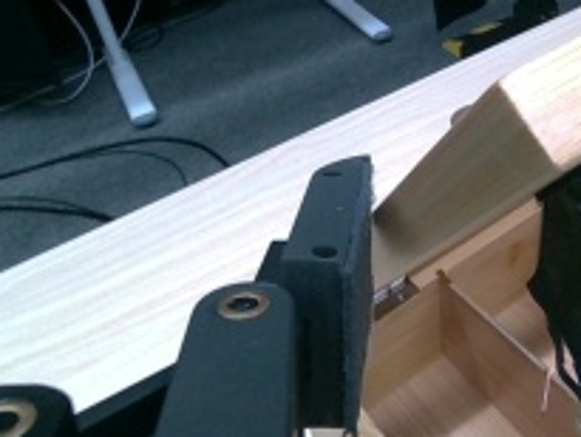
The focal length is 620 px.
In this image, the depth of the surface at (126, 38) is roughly 217.6 cm.
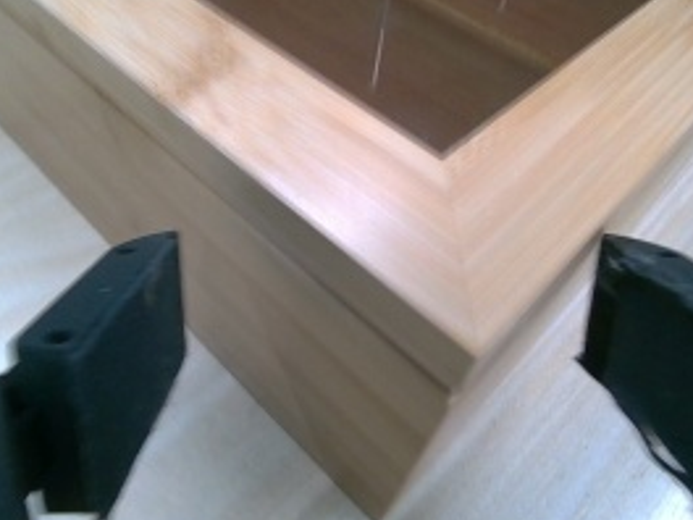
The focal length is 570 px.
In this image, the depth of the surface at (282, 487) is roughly 14.1 cm.
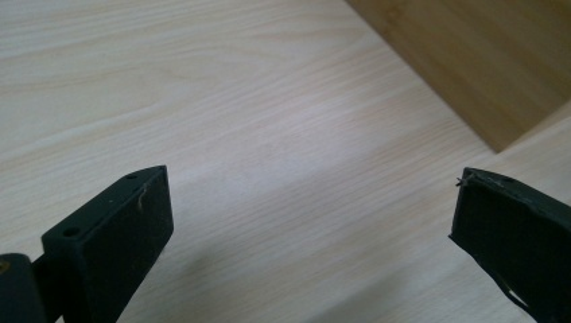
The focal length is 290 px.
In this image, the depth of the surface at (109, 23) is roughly 17.1 cm.
